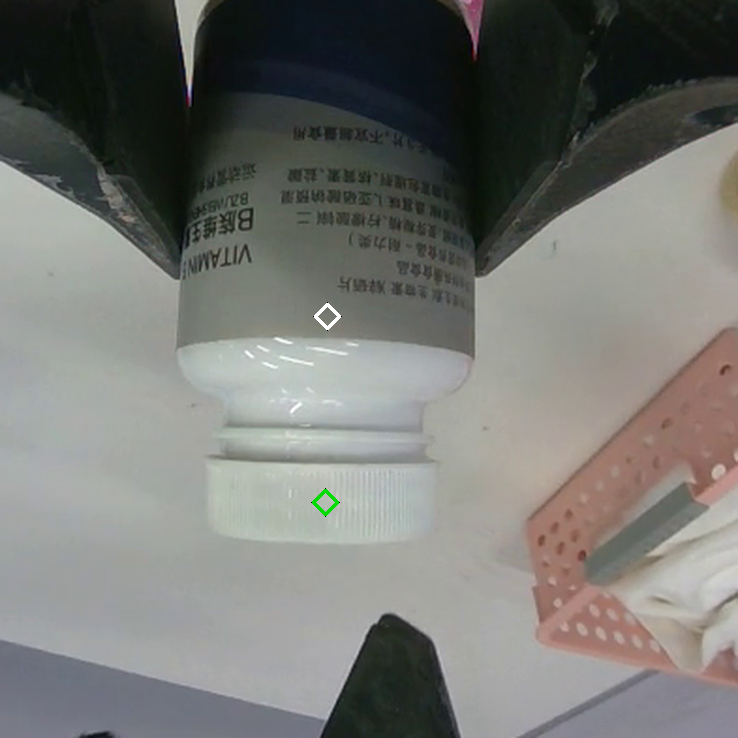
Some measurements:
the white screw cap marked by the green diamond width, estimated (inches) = 0.4
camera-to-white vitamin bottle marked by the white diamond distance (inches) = 4.0
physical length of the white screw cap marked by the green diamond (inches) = 1.3
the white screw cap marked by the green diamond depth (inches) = 4.1
